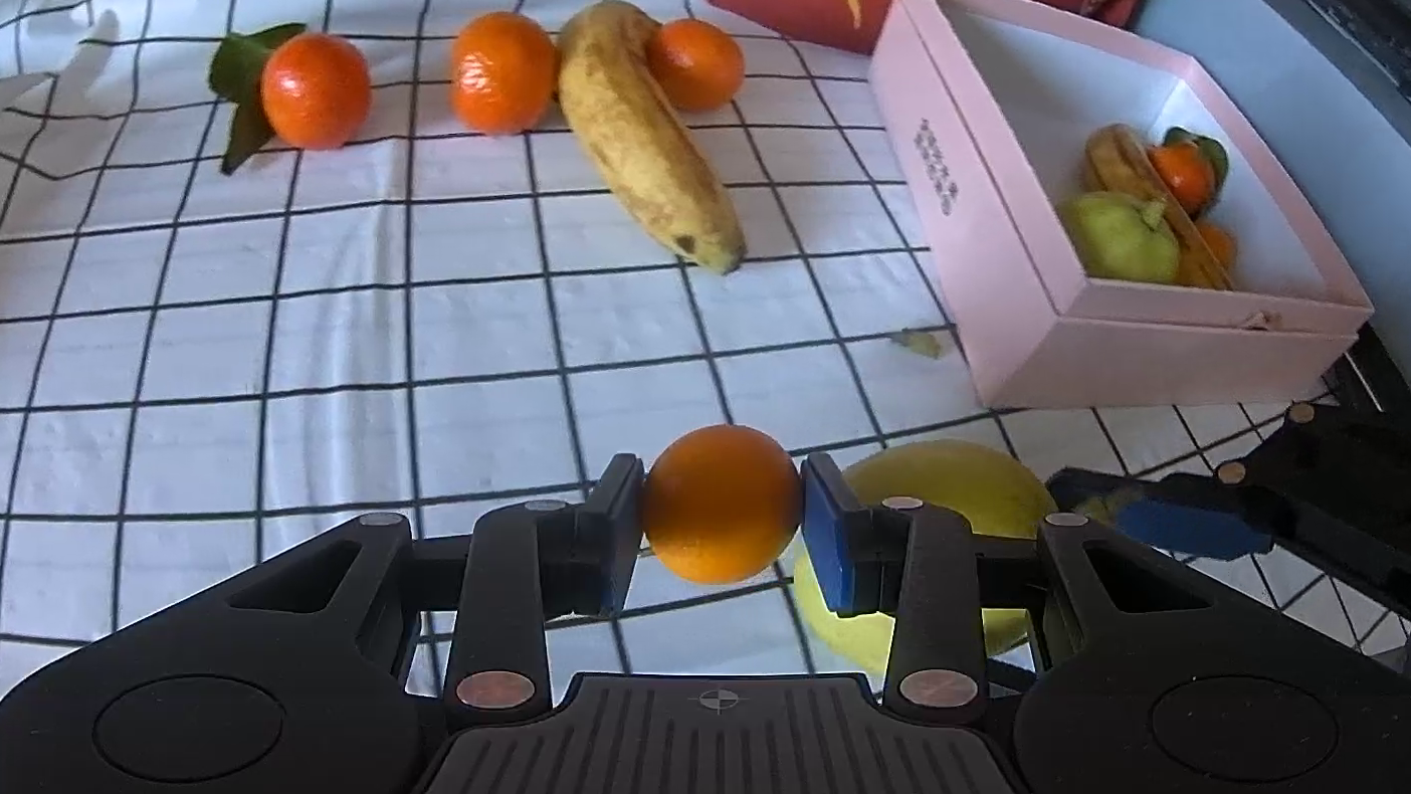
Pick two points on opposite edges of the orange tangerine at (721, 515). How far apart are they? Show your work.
Real size ≈ 3.2 cm
Endpoints: (721, 424), (721, 584)
Size in the image = 584 - 424 = 160 px
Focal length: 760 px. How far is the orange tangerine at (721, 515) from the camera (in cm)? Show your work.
Depth = focal length * real size / size in the image = 760 * 3.2 / 160 = 15.2 cm
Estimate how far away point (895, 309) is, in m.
0.273
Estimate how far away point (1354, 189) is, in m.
0.282
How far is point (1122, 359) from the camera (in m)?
0.235
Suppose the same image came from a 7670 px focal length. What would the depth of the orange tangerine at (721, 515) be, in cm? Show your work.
Depth = focal length * real size / size in the image = 7670 * 3.2 / 160 = 153.4 cm
